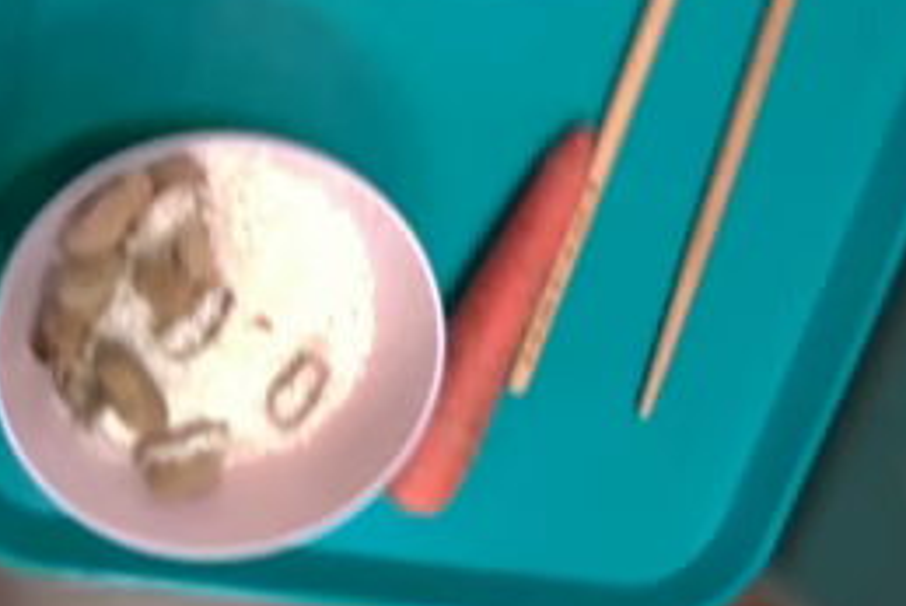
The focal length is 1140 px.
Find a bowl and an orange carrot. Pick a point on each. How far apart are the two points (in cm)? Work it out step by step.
Bowl: at (288, 495), depth: about 33.5 cm
Orange carrot: at (491, 317), depth: about 34.6 cm
Gap in the image plane: about 8.0 cm
Depth gap = 34.6 - 33.5 = 1.1 cm
Straight-line distance = sqrt(gap in the image plane^2 + depth gap^2) = sqrt(8.0^2 + 1.1^2) = 8.1 cm
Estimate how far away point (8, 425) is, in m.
0.29
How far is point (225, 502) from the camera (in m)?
0.34
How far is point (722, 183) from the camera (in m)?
0.37
